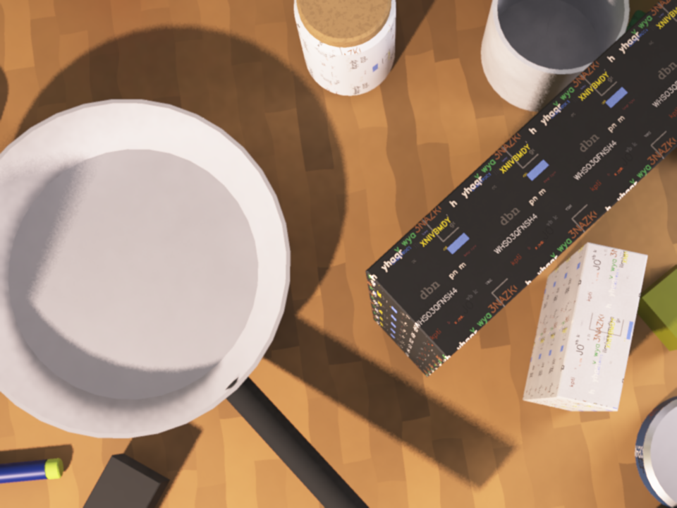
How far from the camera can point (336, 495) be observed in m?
0.764

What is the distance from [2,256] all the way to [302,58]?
26.6cm

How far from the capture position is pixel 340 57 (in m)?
0.768

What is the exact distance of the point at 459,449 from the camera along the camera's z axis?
2.714 feet

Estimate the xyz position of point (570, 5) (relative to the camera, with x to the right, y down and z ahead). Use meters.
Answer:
(0.174, -0.185, 0.864)

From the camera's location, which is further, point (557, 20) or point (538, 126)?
point (557, 20)

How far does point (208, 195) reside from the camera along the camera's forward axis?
85.6cm

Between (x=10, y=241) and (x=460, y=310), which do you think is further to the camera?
(x=10, y=241)

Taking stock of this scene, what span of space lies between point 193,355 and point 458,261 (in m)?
0.341

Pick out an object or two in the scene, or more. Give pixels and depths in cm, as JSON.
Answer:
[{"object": "box", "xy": [586, 330], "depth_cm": 66.5}]

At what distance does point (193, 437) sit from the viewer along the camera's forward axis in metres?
0.837

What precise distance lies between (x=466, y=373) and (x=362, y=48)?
0.246 m

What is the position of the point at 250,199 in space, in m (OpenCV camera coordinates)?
(-0.064, -0.040, 0.838)

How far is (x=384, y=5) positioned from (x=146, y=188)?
23.5cm

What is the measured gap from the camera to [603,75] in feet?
1.832

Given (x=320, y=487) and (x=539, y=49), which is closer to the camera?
(x=320, y=487)

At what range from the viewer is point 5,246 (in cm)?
85.2

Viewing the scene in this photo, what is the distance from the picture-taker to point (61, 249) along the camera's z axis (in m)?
0.855
